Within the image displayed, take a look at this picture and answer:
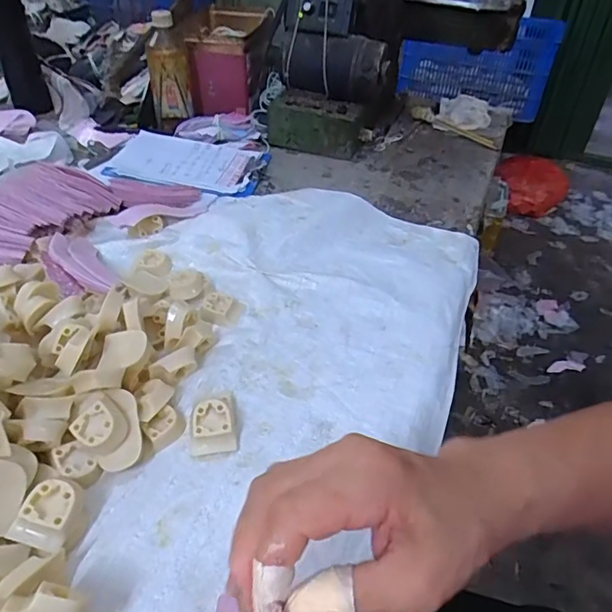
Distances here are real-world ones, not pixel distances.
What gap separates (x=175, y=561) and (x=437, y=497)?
0.224m

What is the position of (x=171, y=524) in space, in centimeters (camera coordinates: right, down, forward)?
(-10.0, 16.2, 36.9)

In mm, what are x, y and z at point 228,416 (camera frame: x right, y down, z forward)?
(-64, 92, 410)

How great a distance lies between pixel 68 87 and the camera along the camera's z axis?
904 mm

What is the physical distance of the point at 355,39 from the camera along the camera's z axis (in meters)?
0.724

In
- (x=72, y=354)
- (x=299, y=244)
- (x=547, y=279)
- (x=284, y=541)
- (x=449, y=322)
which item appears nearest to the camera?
(x=284, y=541)

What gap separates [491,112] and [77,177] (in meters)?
0.746

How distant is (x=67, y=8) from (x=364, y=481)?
1.324m

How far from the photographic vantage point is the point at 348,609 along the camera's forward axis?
196mm

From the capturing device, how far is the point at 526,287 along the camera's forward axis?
1.676m

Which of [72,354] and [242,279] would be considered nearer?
[72,354]

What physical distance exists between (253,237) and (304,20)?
36.1 cm

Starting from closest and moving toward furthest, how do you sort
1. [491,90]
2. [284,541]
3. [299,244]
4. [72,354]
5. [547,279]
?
[284,541]
[72,354]
[299,244]
[547,279]
[491,90]

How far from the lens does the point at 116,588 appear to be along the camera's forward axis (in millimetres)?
336

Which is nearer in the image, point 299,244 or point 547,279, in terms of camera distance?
point 299,244

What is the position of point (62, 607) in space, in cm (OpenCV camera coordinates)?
(-13.5, 16.7, 27.5)

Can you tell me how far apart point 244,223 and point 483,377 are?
3.255 ft

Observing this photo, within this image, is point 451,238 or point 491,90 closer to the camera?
point 451,238

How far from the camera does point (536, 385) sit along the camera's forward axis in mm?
1359

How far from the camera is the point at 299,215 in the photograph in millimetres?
636

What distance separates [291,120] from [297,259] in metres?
0.306

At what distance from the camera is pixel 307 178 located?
0.753 m

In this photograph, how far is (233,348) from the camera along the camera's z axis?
1.611ft
